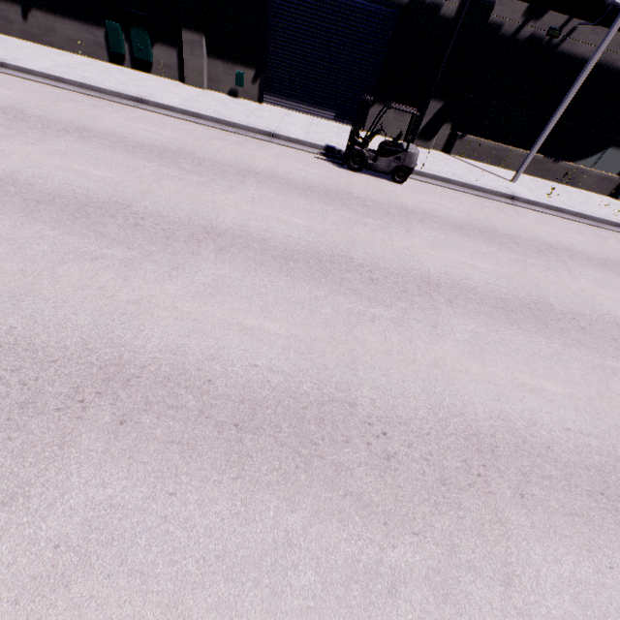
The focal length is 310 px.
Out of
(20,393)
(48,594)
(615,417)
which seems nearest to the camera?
(48,594)

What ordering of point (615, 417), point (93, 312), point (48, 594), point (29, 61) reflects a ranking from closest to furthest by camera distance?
point (48, 594) → point (93, 312) → point (615, 417) → point (29, 61)

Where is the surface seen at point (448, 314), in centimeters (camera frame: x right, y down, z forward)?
(284, 9, 638)

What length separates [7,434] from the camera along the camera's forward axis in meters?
3.26

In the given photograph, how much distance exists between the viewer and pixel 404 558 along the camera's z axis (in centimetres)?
321

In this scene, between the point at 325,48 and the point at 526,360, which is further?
the point at 325,48

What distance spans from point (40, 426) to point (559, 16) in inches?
771

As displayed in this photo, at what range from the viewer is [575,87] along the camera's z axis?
38.0ft

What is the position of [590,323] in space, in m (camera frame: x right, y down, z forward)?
(6.60, 0.31, 7.30)

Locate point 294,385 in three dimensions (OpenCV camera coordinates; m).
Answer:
(-0.23, 1.07, 4.41)

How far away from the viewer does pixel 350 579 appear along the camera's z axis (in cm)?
300

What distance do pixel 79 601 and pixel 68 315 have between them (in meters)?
3.39

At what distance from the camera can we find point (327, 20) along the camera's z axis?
12.7 meters

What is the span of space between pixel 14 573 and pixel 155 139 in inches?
419

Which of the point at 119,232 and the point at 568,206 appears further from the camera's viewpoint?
the point at 568,206

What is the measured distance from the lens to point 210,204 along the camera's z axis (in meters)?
7.53

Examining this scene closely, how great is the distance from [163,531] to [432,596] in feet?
8.84

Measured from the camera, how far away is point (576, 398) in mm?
5410

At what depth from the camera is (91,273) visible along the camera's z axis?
16.8 ft

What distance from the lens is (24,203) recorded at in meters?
6.05

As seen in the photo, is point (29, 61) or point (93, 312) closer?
point (93, 312)

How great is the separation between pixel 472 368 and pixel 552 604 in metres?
3.00

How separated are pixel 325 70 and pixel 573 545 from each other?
17045 mm
